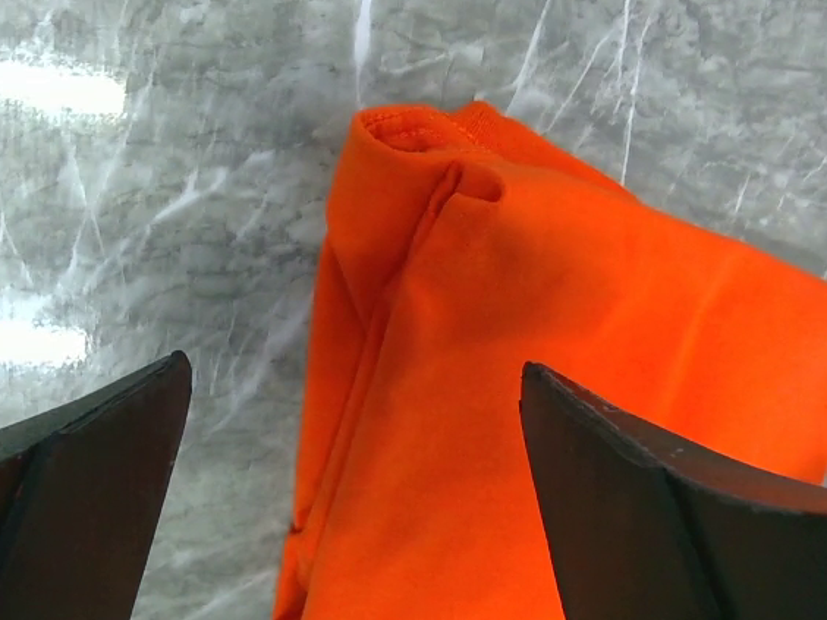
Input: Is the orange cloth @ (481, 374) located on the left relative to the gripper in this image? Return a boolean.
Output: false
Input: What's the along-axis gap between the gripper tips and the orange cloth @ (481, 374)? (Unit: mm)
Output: Still 25 millimetres.
